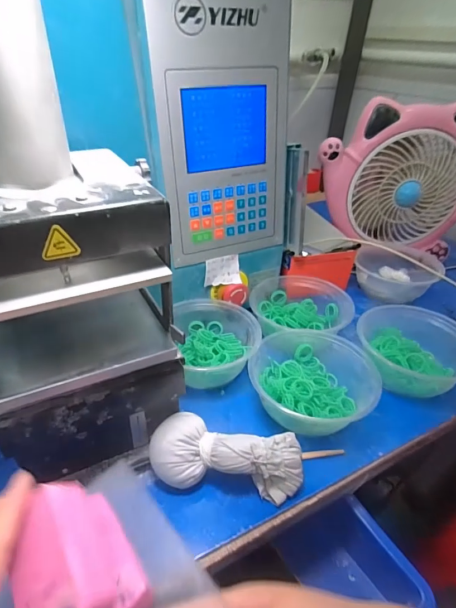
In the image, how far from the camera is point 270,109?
17.84 inches

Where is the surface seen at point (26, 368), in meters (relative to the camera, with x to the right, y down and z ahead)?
(-0.153, 0.050, 0.270)

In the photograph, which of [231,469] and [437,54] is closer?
[231,469]

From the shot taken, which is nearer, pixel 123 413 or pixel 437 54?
pixel 123 413

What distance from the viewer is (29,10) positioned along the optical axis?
0.736 ft

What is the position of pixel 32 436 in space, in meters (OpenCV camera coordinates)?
(-0.158, 0.107, 0.282)

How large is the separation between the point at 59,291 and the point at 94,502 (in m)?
0.134

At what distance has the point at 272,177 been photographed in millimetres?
484

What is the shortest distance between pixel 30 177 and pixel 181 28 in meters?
0.235

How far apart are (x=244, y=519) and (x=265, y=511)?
0.020 m

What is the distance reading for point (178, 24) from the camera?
0.377m

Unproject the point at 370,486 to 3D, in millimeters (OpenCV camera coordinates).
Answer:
(382, 499, 995)

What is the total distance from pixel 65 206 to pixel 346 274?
1.614 feet

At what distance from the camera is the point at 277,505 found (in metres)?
0.330

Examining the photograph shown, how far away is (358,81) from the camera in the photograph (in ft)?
3.059

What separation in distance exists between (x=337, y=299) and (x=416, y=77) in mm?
590

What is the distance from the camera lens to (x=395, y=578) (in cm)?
36.5

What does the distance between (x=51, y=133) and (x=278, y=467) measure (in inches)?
12.45

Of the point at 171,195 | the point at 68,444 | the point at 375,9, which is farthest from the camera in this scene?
the point at 375,9

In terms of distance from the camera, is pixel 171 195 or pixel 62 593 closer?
pixel 62 593

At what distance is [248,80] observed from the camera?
1.420 feet

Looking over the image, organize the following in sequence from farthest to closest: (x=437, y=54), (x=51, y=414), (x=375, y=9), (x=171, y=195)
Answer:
(x=375, y=9) > (x=437, y=54) > (x=171, y=195) > (x=51, y=414)

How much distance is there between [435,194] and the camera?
645 millimetres
